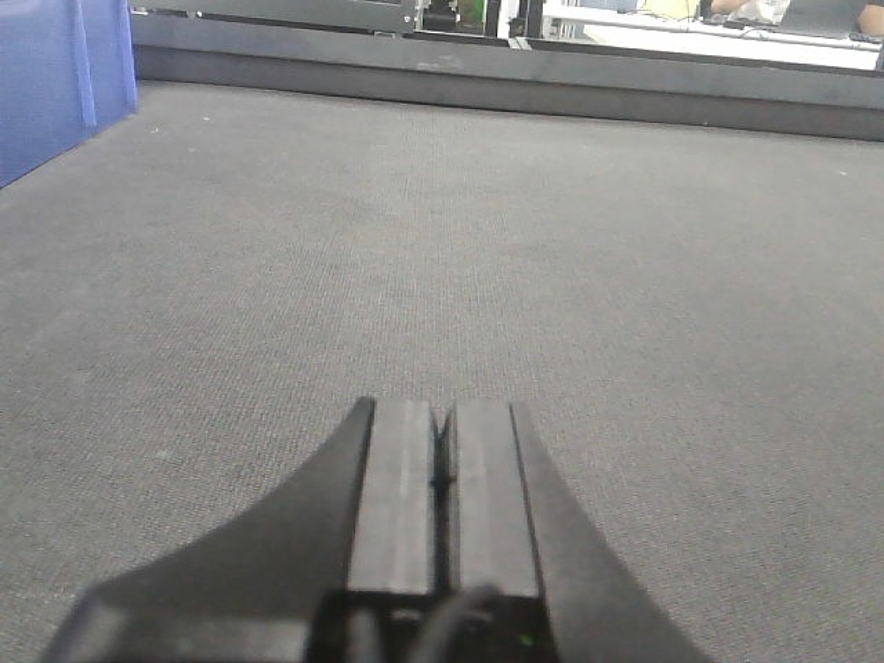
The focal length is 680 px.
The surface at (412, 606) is 135 mm above the work surface.
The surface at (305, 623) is 144 mm above the work surface.
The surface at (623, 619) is 140 mm above the work surface.
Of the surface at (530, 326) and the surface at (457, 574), the surface at (530, 326) is lower.
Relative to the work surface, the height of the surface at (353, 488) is 134 mm.
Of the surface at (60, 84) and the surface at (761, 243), the surface at (761, 243) is lower.
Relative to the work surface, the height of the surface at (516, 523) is 135 mm.
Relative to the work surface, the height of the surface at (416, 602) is 136 mm.
